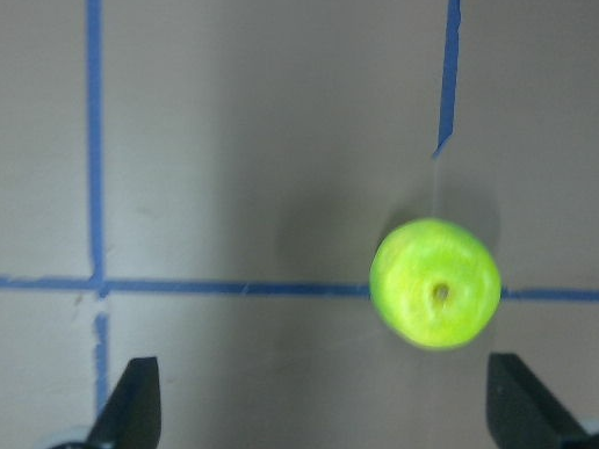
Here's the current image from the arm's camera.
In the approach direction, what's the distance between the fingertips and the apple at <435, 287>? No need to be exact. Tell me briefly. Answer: 16 centimetres forward.
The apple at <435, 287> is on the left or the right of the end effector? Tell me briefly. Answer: My answer: right.
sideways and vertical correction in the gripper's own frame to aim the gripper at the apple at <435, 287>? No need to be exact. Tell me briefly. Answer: You'd move 8 centimetres right and 3 centimetres down.
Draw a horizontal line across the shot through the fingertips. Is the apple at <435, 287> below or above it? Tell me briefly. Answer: The apple at <435, 287> appears above the fingertips in the shot.
